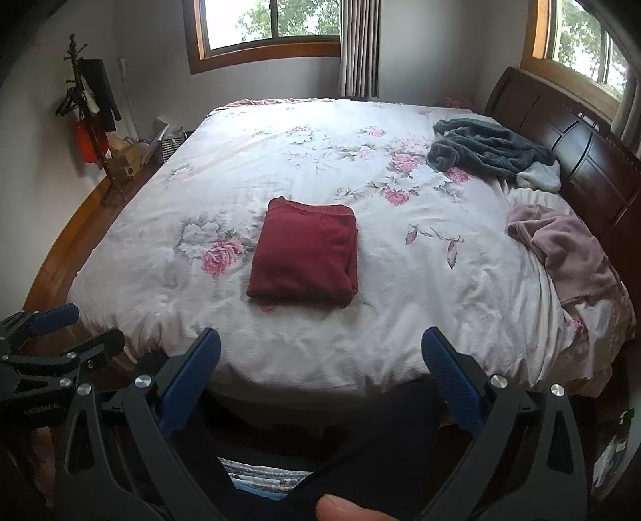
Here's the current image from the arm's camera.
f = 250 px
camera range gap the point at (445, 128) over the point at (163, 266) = 44.9 cm.
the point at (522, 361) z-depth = 39.6 cm.
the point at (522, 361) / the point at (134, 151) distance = 314.8 cm.
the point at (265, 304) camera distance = 51.7 cm.
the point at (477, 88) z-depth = 141.7 cm.
